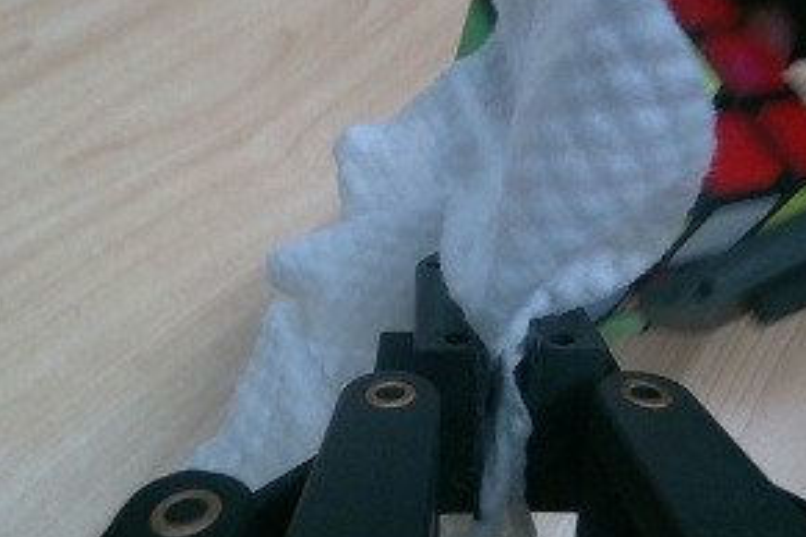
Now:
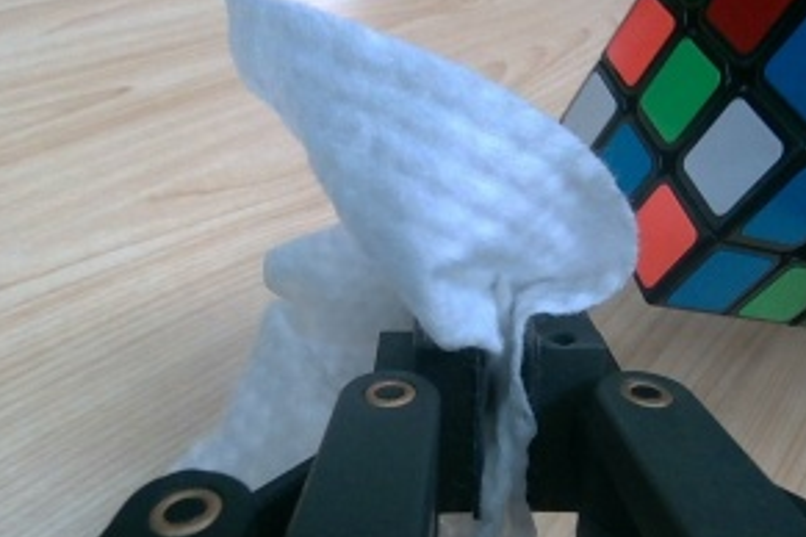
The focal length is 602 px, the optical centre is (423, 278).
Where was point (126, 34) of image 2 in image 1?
out of view
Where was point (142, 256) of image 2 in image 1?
[65, 222]
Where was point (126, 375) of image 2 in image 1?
[62, 344]
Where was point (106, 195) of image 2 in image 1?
[22, 164]
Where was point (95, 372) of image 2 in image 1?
[33, 345]
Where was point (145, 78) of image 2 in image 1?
[46, 28]
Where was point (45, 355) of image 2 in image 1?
out of view
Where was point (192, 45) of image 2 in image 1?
out of view
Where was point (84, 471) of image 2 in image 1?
[34, 440]
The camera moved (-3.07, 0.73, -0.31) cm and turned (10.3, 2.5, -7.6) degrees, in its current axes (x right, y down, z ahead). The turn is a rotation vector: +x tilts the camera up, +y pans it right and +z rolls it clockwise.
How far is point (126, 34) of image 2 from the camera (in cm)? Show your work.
Match in image 1: out of view, so can't triangulate
Estimated depth ~ 25.1 cm
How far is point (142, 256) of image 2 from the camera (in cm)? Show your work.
Match in image 1: (65, 222)
Lens distortion: small
With the camera's turn undone = (65, 222) rotated by (-10.3, -2.5, 7.6) degrees = (35, 281)
Disparity in x = 35 - 142 = -107 px
Pixels from centre = 35 - 423 = -388 px
Depth = (focal length * move right - pixels from centre * move ahead) / disparity = (602 * (-3.07) - (-388) * (-0.31)) / (-107) = (-1848.14 - 120.28) / (-107) = -1968.42 / (-107) = 18.4 cm
